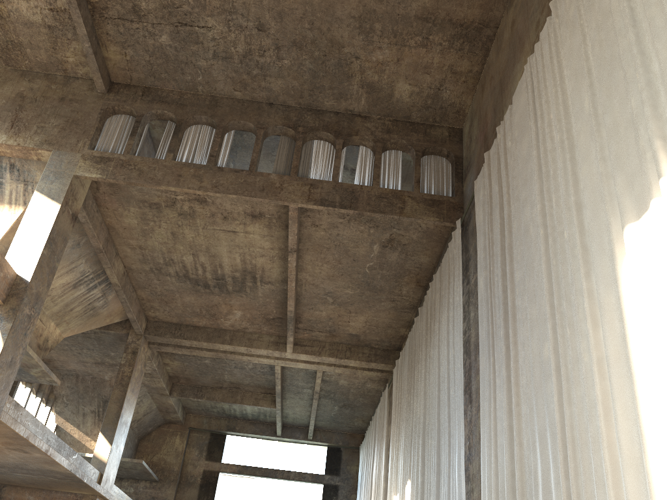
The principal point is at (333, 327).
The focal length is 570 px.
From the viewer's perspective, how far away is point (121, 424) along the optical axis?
16.9 m

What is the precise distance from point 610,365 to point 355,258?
9.68m

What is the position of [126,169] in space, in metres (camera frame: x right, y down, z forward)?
(-4.25, -3.23, 11.72)

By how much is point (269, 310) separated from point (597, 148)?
12.2 m

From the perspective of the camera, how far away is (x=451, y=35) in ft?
36.4

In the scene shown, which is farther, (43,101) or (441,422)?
(43,101)

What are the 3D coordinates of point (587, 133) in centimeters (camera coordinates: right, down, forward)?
(266, -203, 598)

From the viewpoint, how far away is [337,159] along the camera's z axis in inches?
485

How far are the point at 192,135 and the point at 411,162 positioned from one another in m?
6.94

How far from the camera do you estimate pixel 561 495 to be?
5565mm

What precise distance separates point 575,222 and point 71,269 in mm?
12671

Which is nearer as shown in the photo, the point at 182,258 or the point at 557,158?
the point at 557,158

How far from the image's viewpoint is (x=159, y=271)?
51.2 feet

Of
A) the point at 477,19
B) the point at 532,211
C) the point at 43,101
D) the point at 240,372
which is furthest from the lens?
the point at 240,372

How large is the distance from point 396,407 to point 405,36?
975 centimetres

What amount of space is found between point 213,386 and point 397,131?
13616 millimetres

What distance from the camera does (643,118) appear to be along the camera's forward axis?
4.91 metres

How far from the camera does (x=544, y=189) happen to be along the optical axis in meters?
6.89

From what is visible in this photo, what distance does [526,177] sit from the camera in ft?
25.4

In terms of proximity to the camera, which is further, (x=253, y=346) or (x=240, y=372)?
(x=240, y=372)

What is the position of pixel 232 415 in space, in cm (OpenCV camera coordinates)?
(-459, 400, 2594)

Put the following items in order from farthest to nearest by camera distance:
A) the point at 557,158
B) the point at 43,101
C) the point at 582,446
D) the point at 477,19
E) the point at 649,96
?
the point at 43,101 > the point at 477,19 > the point at 557,158 > the point at 582,446 > the point at 649,96

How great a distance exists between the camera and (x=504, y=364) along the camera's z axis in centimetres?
756
